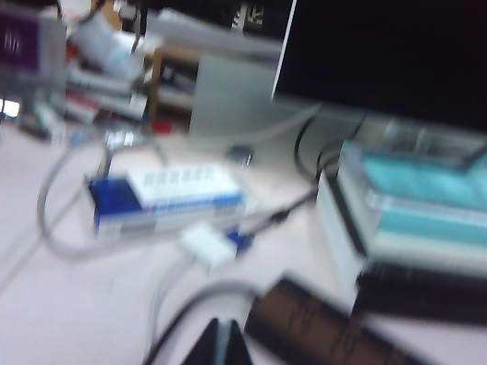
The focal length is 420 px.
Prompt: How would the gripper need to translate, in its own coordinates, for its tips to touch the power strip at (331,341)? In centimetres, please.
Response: 6.5 right, 23.7 down, 17.8 forward

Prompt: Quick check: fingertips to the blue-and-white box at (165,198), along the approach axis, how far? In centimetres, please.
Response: 37.0

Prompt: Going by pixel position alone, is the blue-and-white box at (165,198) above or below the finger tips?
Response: above

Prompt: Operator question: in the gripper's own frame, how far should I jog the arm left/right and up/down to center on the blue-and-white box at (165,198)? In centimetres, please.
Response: 11.9 left, 22.1 down

